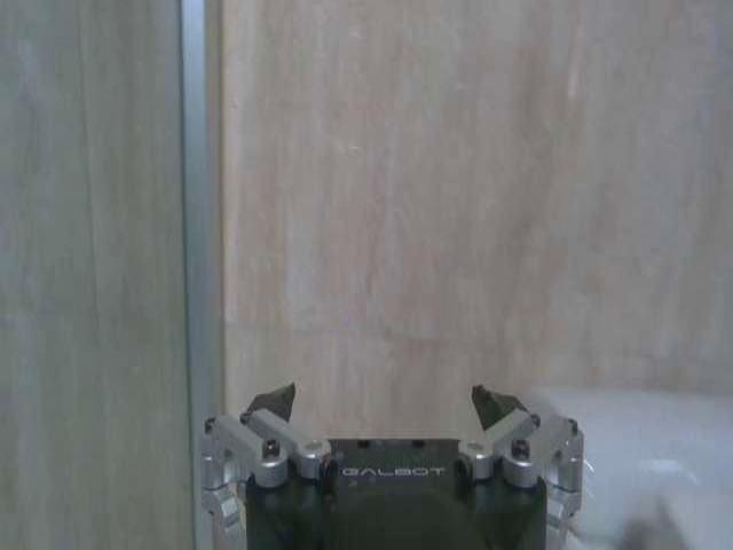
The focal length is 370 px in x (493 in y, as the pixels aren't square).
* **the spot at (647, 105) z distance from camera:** 448 millimeters
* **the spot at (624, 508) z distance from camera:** 324 millimeters
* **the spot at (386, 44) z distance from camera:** 437 millimeters
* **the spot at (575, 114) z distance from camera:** 447 millimeters
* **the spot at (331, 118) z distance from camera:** 447 millimeters
